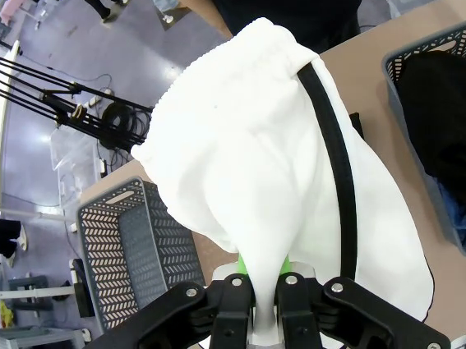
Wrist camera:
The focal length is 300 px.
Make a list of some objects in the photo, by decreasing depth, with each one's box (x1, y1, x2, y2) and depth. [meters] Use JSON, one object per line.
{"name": "clear plastic bin", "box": [50, 126, 95, 170], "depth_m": 2.035}
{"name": "clear plastic bin", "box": [57, 139, 100, 215], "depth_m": 2.028}
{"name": "gray plastic basket", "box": [77, 177, 205, 332], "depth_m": 0.627}

